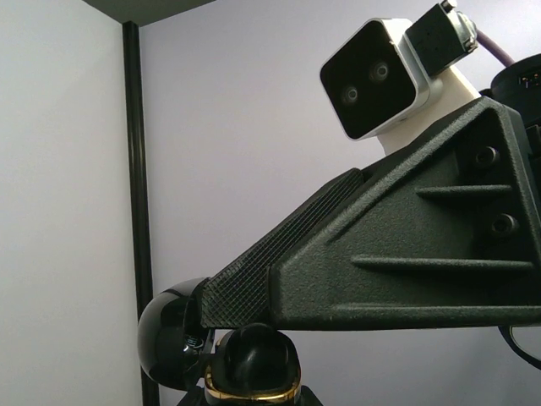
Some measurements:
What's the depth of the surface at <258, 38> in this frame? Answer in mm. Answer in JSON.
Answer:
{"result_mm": 770}
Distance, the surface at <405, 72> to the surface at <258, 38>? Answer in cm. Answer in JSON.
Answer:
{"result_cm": 68.3}
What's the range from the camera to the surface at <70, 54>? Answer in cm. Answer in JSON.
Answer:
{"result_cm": 72.0}
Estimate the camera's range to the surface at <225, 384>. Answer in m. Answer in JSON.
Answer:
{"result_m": 0.078}
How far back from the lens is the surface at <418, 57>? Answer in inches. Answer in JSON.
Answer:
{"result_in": 6.2}
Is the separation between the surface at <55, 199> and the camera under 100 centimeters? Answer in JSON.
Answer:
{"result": true}
